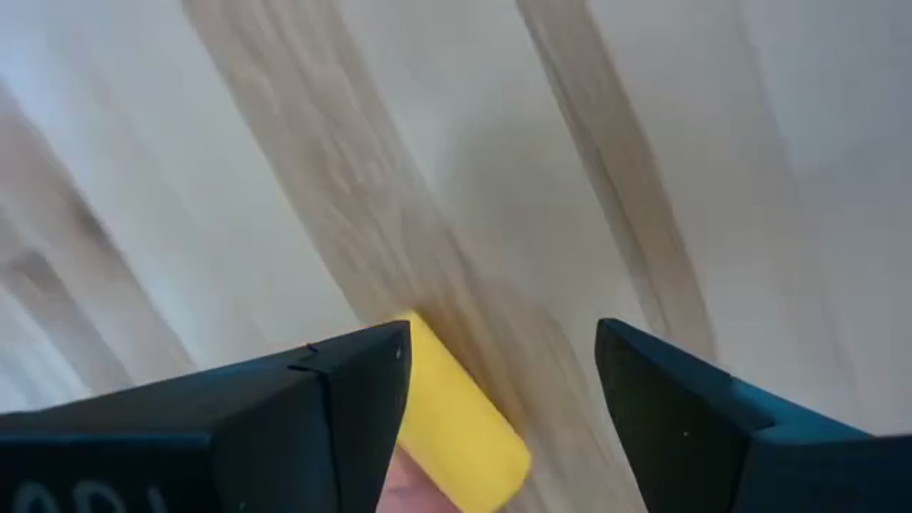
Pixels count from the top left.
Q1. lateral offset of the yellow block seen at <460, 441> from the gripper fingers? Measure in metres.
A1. 0.010 m left

